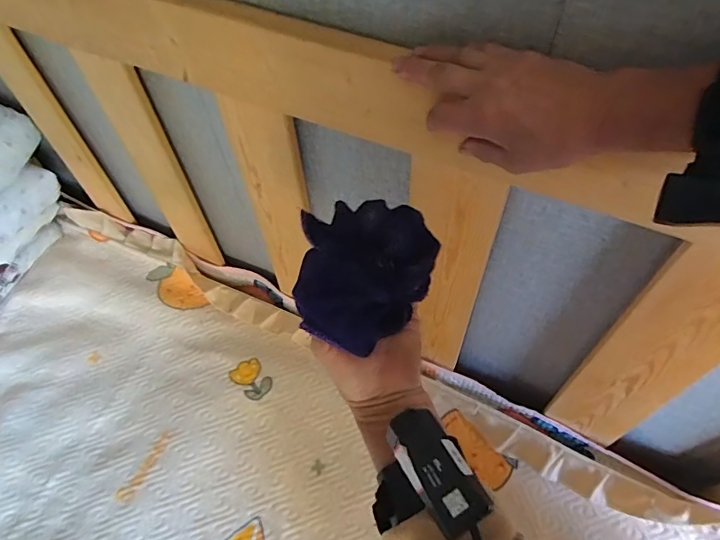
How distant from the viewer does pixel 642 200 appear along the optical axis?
14.15 inches

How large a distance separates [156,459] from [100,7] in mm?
648

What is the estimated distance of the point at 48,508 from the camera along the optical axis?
733mm

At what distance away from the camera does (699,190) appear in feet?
0.92

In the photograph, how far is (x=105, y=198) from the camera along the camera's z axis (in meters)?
0.96

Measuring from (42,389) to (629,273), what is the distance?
3.135ft

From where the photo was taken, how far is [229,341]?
0.85m

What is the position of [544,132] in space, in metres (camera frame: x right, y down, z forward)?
(0.126, -0.093, 0.314)

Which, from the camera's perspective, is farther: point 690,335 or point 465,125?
point 690,335

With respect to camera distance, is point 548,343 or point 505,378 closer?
point 548,343

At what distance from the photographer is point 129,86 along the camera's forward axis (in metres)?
0.61

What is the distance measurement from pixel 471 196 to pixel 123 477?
703 mm

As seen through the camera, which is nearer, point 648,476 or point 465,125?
point 465,125

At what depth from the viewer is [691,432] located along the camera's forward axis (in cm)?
62.3

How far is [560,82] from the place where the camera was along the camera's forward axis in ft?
1.03

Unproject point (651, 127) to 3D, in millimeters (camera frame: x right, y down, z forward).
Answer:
(177, -86, 280)

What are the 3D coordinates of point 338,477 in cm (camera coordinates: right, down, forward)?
(-3.5, 33.3, 74.1)

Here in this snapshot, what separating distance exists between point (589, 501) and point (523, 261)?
0.40m

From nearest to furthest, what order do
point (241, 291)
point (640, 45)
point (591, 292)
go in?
point (640, 45), point (591, 292), point (241, 291)

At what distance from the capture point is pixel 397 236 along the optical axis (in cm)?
33.4

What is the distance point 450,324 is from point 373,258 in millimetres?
367

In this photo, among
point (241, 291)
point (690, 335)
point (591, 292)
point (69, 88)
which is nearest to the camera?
point (690, 335)

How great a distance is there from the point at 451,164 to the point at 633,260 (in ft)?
0.68
